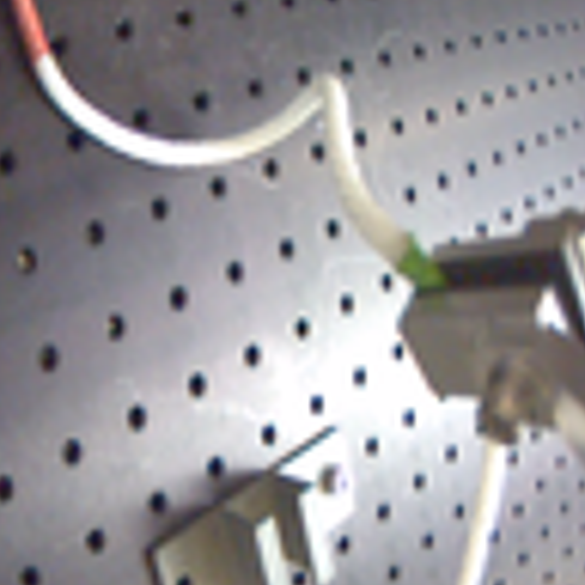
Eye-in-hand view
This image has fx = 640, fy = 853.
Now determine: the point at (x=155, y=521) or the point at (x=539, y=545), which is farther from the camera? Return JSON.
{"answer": "point at (x=539, y=545)"}
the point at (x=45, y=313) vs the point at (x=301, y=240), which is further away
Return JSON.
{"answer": "point at (x=301, y=240)"}
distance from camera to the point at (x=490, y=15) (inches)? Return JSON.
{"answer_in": 13}
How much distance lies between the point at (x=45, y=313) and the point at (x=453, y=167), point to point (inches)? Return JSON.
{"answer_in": 8}
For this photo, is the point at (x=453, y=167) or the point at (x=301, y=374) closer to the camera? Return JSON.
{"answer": "point at (x=301, y=374)"}
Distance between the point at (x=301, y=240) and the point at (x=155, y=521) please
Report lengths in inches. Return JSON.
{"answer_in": 4}
